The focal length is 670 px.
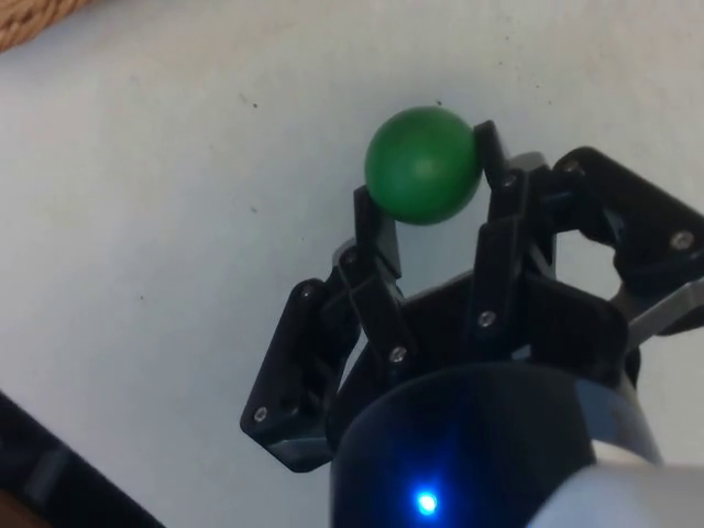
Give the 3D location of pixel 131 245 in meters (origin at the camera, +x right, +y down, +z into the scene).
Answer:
(-0.142, -0.019, 0.429)

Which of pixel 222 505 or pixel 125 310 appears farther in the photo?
pixel 222 505

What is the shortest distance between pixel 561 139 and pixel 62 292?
1.109 feet

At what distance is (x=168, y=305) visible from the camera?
0.46m

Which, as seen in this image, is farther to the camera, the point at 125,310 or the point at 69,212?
the point at 125,310

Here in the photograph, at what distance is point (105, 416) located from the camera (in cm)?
54.9

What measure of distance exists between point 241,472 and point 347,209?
29.5 cm

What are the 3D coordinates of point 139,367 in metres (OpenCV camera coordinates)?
(-0.161, 0.069, 0.505)

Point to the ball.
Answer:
[421,166]

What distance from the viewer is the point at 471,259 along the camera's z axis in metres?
0.40

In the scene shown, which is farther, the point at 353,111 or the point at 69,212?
the point at 69,212

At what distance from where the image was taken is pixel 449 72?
332mm

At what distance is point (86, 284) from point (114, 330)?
1.72 inches

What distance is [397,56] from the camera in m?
0.33

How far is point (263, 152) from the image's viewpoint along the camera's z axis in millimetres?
374

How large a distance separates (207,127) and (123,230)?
0.324 ft

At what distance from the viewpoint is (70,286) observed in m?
0.46

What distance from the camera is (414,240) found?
0.40 metres
